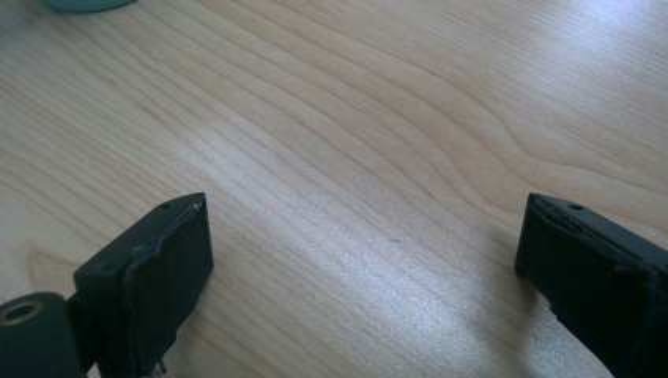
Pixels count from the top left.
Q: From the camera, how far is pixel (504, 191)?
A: 11.0 cm
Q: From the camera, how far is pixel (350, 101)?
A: 12.8 cm
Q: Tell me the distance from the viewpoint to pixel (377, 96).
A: 12.9 cm
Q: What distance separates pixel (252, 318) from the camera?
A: 9.3 cm
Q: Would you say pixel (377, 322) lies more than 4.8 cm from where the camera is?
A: Yes
